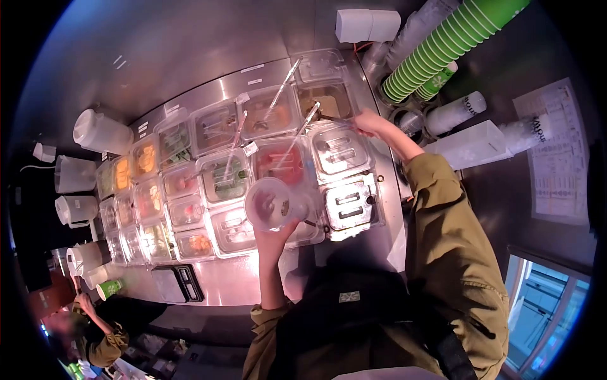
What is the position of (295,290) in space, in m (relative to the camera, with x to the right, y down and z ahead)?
(-0.036, 0.326, 0.584)

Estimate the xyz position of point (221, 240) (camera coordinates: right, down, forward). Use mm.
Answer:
(-270, 156, 570)

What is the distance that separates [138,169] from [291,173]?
617 millimetres

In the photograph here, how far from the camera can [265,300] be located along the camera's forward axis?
35.0cm

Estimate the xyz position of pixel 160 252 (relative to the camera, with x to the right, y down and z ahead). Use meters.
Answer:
(-0.533, 0.224, 0.543)

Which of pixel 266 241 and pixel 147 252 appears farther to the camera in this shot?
pixel 147 252

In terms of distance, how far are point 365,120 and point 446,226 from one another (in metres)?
0.265

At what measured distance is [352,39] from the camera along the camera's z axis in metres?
0.442

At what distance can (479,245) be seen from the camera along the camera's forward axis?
181 mm

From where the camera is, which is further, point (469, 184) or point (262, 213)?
point (469, 184)

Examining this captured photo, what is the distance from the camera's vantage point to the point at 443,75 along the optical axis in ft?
1.332

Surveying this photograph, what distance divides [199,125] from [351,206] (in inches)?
21.42

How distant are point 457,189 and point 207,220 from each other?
64.5cm

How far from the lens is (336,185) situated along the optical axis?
55.1cm

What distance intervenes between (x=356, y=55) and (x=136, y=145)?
35.81 inches

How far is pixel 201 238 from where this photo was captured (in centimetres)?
61.7

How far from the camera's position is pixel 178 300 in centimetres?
52.0

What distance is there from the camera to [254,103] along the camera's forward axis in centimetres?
53.9

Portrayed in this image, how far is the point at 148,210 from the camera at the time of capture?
0.553 metres

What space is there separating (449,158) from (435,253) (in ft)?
0.883

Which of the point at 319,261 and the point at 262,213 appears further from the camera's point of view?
the point at 319,261
